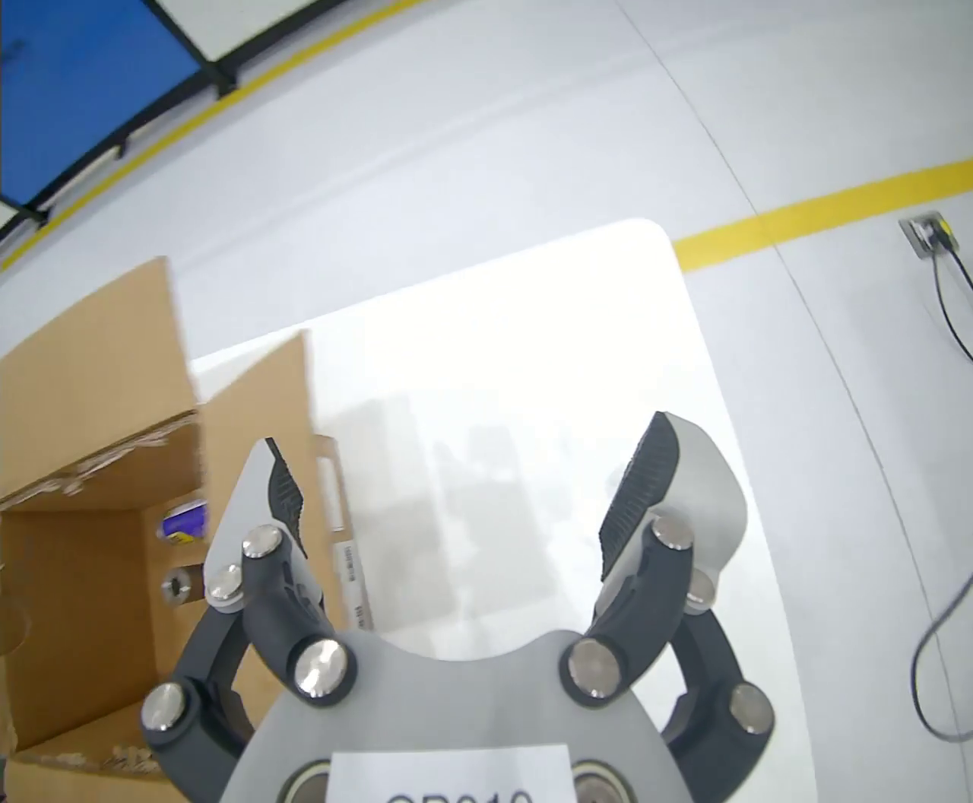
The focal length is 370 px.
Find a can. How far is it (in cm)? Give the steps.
Location: (184, 525)
Endpoints: (181, 505), (181, 543)
Size in the image = 543 − 505 = 38 px
Real size ≈ 4.2 cm
Distance from the camera = focal length × real size ÷ size in the image = 370 × 4.2 ÷ 38 = 40.9 cm
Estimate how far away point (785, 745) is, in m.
0.250
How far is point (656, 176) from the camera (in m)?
1.043
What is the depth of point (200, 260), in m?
1.473
